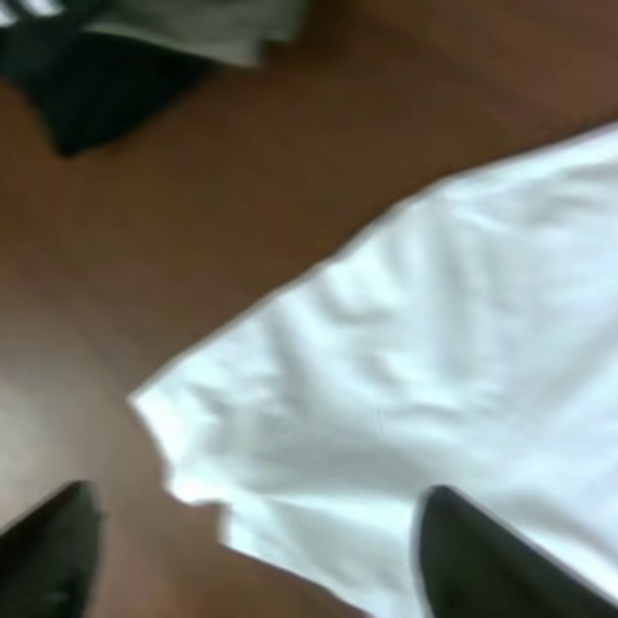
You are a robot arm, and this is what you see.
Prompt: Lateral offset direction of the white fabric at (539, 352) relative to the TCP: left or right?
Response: right

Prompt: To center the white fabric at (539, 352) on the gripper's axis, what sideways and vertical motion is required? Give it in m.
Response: 0.134 m to the right, 0.059 m down

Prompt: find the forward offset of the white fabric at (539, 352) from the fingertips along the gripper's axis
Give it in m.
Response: 0.162 m

